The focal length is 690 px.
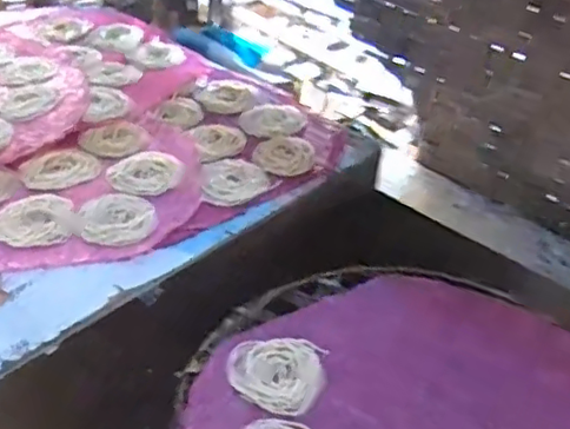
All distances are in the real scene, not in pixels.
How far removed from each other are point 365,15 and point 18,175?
1.950 ft

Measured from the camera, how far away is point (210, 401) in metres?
0.543

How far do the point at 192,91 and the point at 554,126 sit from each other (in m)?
0.467

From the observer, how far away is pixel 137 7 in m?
1.303

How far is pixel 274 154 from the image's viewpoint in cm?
79.1

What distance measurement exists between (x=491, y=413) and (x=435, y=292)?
136mm

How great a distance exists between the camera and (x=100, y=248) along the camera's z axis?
0.646m

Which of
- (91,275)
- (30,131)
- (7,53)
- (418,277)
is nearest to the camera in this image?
(91,275)

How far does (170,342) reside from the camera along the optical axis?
2.428 feet

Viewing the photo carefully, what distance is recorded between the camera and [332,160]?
2.591ft

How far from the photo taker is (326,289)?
658mm

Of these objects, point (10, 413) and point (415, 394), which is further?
point (10, 413)

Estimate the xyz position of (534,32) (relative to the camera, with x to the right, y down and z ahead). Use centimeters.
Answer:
(30.5, -22.3, 87.3)

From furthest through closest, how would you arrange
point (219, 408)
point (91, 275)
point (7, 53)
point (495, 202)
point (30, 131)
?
1. point (495, 202)
2. point (7, 53)
3. point (30, 131)
4. point (91, 275)
5. point (219, 408)

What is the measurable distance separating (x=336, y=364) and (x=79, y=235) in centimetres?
27.2

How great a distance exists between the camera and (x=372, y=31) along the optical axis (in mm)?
1068

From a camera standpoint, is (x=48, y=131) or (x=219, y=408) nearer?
(x=219, y=408)

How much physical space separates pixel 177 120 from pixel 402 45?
1.273 feet

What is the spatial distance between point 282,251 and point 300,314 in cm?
14.4

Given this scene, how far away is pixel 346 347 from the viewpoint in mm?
609

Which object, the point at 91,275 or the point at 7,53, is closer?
the point at 91,275

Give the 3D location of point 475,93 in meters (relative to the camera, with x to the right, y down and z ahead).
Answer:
(0.264, -0.167, 0.981)

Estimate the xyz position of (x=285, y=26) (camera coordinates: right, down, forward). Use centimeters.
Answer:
(0.0, -36.7, 136.1)
